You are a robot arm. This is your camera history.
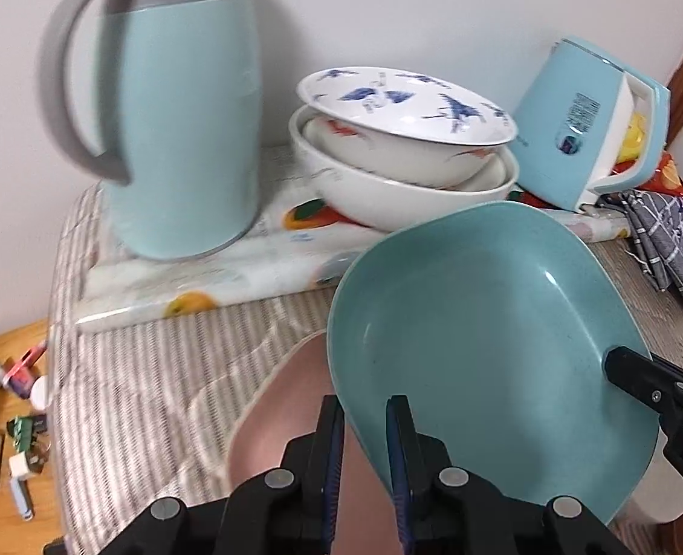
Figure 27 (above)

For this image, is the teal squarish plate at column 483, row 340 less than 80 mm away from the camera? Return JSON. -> {"value": false}
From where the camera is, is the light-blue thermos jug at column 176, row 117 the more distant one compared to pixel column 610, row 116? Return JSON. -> {"value": false}
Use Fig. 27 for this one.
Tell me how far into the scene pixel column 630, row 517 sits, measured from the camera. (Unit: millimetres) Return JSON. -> {"value_mm": 185}
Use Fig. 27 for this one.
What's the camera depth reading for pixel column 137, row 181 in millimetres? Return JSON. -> {"value_mm": 207}
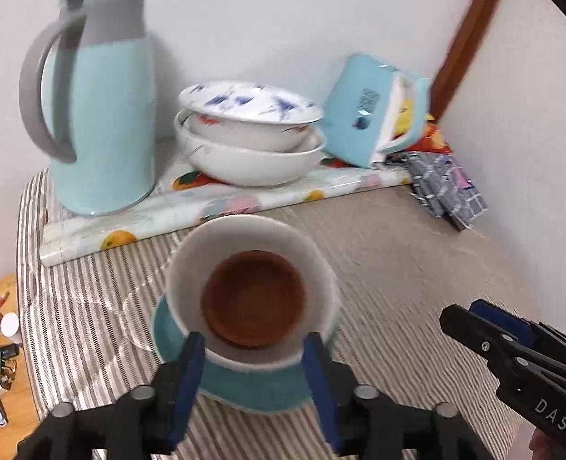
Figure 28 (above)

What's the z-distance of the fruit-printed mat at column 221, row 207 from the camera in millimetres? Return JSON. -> {"value_mm": 299}
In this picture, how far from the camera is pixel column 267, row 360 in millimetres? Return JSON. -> {"value_mm": 161}
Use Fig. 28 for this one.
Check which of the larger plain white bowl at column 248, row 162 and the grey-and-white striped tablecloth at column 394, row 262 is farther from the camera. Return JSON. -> {"value": "grey-and-white striped tablecloth"}
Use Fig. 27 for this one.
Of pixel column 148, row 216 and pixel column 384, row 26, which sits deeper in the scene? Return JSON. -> {"value": "pixel column 384, row 26"}
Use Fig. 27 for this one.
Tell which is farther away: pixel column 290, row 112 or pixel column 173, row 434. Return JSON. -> {"value": "pixel column 290, row 112"}
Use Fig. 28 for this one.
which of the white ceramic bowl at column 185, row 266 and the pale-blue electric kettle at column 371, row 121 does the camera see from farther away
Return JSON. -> {"value": "pale-blue electric kettle"}
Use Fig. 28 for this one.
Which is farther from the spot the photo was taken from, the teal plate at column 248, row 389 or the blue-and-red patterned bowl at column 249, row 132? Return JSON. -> {"value": "blue-and-red patterned bowl"}
